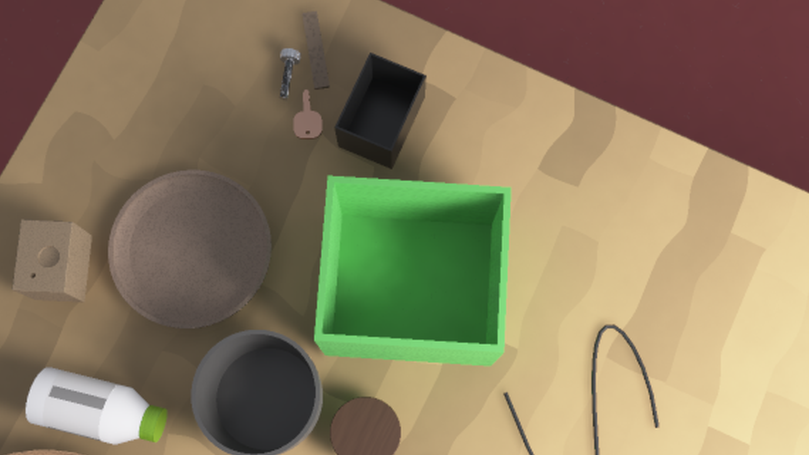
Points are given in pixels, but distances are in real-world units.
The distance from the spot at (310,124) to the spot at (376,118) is 6.2 centimeters.
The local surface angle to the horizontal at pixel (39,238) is 0 deg.
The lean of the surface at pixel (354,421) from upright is 90 deg.
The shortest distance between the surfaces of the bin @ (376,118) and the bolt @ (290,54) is 6.1 centimeters.
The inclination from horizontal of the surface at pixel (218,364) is 86 deg.
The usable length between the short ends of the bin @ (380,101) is 7.4 centimeters.
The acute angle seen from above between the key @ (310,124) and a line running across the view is 87 deg.
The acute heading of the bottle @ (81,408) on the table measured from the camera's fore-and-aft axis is 77 deg.
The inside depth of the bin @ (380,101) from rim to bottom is 4.8 centimeters.
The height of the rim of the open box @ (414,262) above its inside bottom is 10.0 centimeters.
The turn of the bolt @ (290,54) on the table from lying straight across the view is 82 deg.
